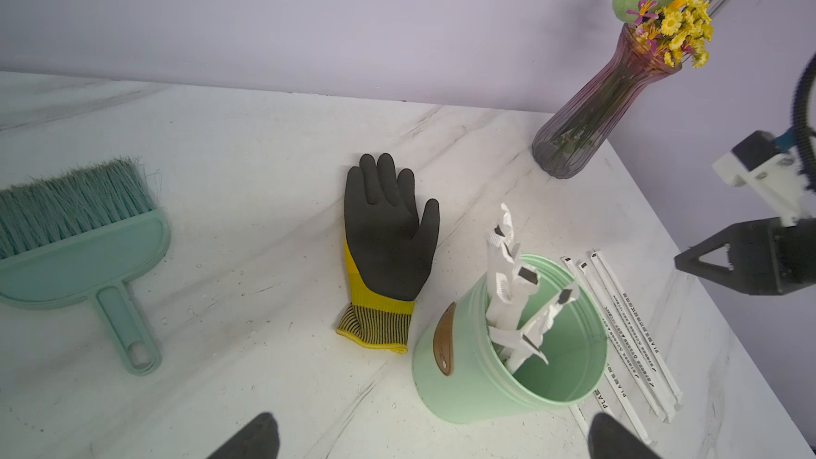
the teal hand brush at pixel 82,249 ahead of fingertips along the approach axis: 6.9 inches
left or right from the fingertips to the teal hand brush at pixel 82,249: Left
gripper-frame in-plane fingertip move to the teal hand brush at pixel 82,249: Left: 11.9 inches / down: 1.1 inches
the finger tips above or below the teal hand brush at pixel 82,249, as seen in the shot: Below
